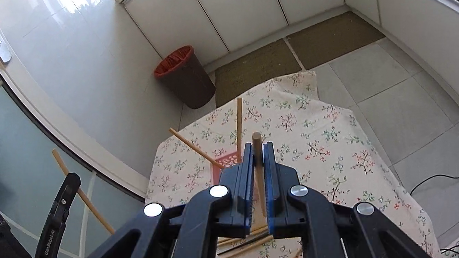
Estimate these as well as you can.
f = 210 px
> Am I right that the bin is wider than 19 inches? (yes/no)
no
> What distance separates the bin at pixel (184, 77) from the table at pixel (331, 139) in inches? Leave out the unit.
33.0
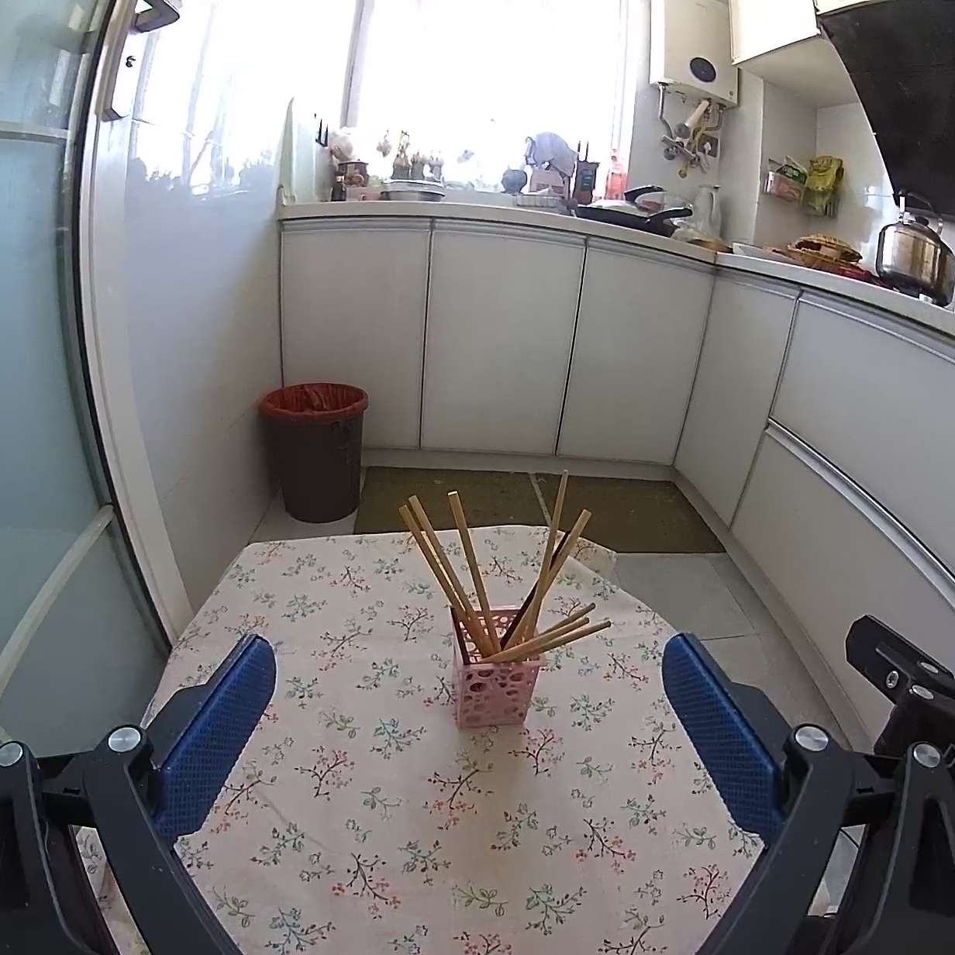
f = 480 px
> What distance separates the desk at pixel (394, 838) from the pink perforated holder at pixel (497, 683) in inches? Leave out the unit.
6.6
